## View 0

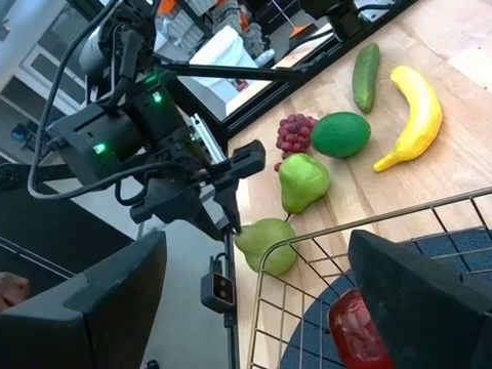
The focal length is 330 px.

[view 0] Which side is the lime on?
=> right
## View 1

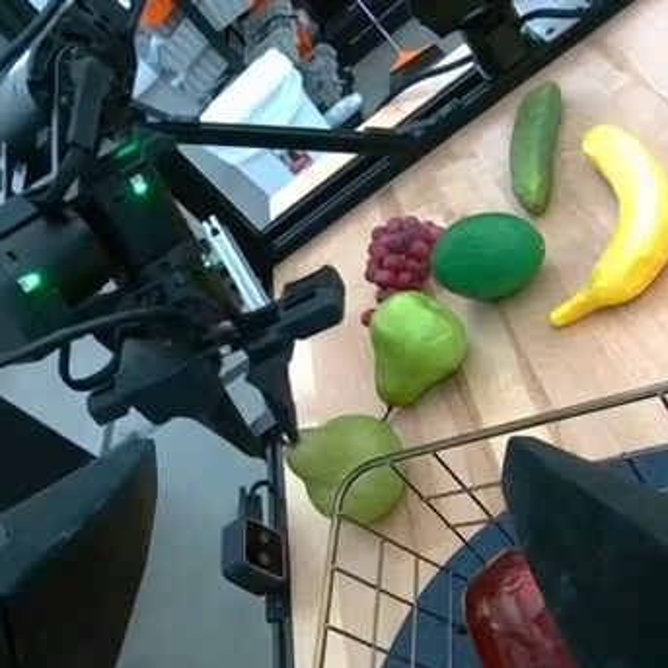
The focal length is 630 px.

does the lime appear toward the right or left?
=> right
